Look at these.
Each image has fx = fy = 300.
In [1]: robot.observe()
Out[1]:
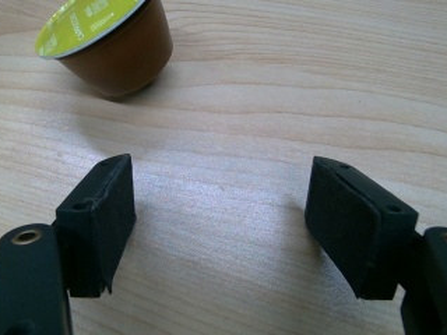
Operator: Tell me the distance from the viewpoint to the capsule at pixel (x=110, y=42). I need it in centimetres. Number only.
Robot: 9.3
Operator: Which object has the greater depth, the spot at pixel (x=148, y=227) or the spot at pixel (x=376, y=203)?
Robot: spot at pixel (x=148, y=227)
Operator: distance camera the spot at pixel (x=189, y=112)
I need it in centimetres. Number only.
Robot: 12.8
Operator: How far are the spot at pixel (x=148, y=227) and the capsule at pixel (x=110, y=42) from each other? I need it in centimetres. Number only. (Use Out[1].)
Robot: 6.2
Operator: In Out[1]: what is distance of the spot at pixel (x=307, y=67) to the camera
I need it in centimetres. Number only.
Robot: 14.7
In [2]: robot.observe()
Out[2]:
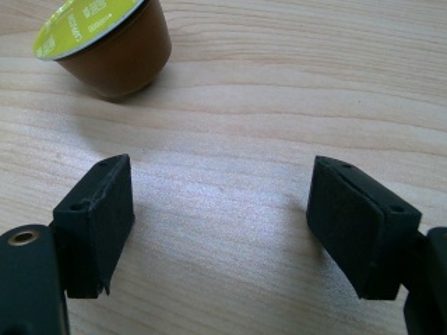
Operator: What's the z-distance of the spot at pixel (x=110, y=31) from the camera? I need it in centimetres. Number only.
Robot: 8.8
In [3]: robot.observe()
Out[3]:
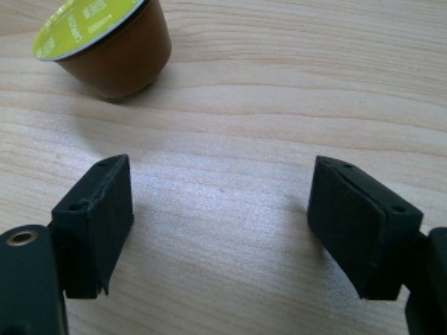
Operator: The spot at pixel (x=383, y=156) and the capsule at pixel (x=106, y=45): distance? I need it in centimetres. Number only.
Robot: 11.0
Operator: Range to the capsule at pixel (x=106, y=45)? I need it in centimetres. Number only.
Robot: 9.2
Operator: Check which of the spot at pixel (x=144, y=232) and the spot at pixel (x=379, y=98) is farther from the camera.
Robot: spot at pixel (x=379, y=98)
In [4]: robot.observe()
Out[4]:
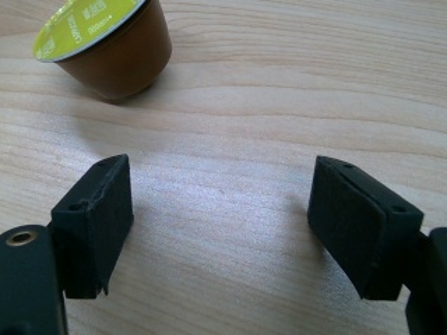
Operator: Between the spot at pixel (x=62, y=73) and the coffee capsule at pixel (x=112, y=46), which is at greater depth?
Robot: spot at pixel (x=62, y=73)
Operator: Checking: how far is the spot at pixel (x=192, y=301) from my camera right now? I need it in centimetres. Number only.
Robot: 9.2
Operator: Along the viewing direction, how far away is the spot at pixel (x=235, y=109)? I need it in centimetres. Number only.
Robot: 13.0
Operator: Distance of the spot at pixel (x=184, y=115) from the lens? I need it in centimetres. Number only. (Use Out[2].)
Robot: 12.7
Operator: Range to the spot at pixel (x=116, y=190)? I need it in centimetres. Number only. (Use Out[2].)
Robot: 7.8
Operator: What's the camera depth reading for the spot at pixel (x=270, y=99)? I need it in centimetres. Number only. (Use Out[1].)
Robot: 13.5
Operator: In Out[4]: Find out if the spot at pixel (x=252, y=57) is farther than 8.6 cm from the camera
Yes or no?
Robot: yes
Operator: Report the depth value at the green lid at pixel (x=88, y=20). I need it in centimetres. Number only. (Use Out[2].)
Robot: 9.5
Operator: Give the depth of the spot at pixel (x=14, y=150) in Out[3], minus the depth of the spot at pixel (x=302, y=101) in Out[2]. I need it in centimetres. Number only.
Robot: -2.4
